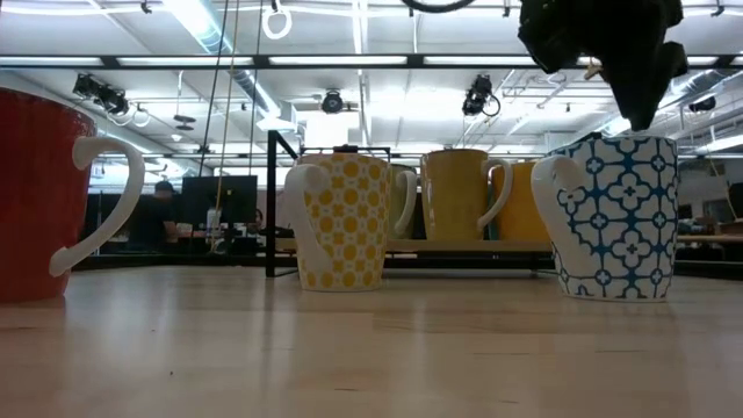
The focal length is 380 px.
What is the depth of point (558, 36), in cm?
34.5
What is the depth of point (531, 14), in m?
0.34
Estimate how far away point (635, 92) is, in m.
0.29
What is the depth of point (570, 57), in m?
0.37
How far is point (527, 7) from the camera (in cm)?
34.4
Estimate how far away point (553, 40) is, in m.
0.35
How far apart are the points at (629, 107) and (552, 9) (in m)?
0.11
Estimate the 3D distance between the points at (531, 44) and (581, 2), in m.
0.05
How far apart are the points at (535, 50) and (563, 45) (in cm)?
3.0
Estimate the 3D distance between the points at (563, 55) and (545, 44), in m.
0.03
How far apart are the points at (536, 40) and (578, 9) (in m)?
0.04
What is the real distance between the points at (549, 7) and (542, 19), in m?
0.01
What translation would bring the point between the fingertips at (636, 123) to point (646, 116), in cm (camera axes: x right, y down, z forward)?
1.3, -0.7, 0.8
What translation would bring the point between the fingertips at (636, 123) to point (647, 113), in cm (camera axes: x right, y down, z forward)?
1.4, -1.0, 0.8
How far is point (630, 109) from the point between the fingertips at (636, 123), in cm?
1.9
